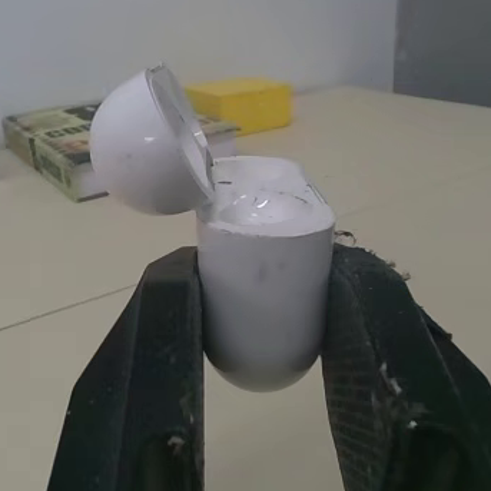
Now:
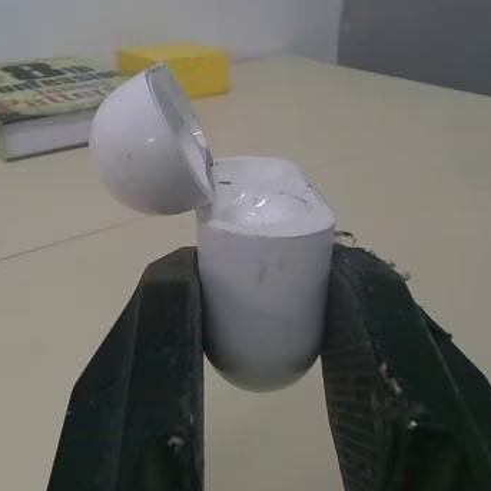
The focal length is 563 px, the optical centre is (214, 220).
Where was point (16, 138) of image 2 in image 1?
[87, 177]
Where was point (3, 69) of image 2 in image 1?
[67, 111]
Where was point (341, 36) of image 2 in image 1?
[399, 65]
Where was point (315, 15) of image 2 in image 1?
[372, 44]
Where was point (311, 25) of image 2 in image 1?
[368, 55]
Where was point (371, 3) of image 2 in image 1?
[430, 30]
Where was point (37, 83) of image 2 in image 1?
hidden
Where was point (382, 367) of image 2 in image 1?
on the gripper
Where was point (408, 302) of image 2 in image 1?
on the gripper
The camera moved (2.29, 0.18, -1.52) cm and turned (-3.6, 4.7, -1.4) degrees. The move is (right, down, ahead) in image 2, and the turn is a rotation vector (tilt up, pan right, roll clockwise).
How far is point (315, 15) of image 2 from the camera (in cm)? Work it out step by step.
Match in image 1: (372, 44)
Lens distortion: small
Without the rotation = (372, 44) rotated by (3.6, -4.7, 1.4) degrees = (331, 12)
Disparity in x = 331 - 315 = 16 px
Pixels from centre = 331 - 214 = 117 px
Depth = (focal length * move right - pixels from centre * move ahead) / disparity = (563 * 2.29 - 117 * (-1.52)) / 16 = (1289.27 - (-177.84)) / 16 = 1467.11 / 16 = 91.7 cm
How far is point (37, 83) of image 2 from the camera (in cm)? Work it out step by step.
Match in image 1: hidden, so can't triangulate
Depth: about 55.8 cm
